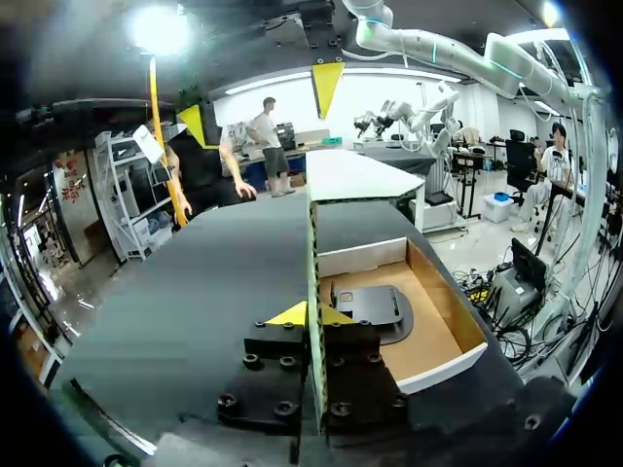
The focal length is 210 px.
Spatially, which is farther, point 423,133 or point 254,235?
point 423,133

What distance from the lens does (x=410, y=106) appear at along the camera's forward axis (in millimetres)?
1120

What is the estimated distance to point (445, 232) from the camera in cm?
171.0

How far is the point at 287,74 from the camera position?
359.3 cm

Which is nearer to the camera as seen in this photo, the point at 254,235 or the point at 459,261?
the point at 254,235

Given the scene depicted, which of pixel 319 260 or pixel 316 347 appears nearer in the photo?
pixel 316 347

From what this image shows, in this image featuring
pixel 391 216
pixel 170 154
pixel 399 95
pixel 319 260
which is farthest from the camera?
pixel 399 95

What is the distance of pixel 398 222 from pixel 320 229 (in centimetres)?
16.8

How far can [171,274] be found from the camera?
34.8cm

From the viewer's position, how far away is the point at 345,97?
3.979 m

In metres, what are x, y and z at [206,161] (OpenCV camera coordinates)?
(-0.800, -0.505, 1.345)

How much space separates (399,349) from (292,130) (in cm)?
450.3

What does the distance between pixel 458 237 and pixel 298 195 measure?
1676 mm

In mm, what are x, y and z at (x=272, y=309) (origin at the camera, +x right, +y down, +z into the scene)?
(-52, 103, 243)

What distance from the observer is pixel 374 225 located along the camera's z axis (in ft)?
1.360

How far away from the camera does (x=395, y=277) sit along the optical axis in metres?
0.246

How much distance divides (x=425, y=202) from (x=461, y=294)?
165.2 cm

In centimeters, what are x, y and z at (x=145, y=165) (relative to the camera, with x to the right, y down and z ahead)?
(-266.6, -100.4, 235.1)

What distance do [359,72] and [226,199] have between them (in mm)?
4437

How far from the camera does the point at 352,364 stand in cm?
6.3

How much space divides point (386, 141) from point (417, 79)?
2.240 meters

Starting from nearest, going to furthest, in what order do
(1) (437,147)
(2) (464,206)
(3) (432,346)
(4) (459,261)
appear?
(3) (432,346) → (4) (459,261) → (1) (437,147) → (2) (464,206)

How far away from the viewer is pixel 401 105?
1.128 meters
